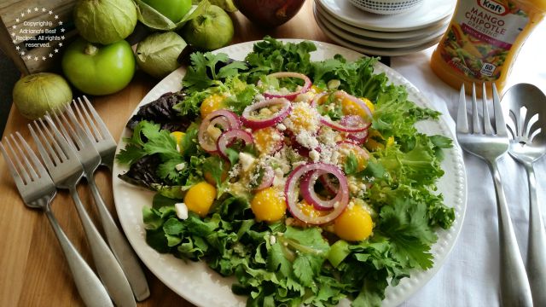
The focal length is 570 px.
Operator: I want to know how far the spot at [317, 186] is from the camera. Give it in m. Answer in a sentence.
Robot: The camera's distance to the spot at [317, 186] comes out to 0.471 metres.
Operator: Is the camera closer to the spot at [388, 28] than to the stainless steel fork at [101, 205]? Reply YES or NO.
Robot: NO.
Operator: So how far away from us is the green tomato at [98, 66] in this picture? Give it in m. Answer in a sentence.
Robot: From the viewpoint of this photo, the green tomato at [98, 66] is 0.533 metres away.
Operator: Which object, the red onion ring at [294, 194] or the white plate at [374, 40], has more distance to the camera? Answer in a sentence.
Robot: In this photo, of the red onion ring at [294, 194] and the white plate at [374, 40], the more distant one is the white plate.
Operator: In this picture, how far from the camera is the yellow mango ball at [353, 223]? Give it in m. Answer in a sentence.
Robot: The image puts the yellow mango ball at [353, 223] at a depth of 0.431 metres.
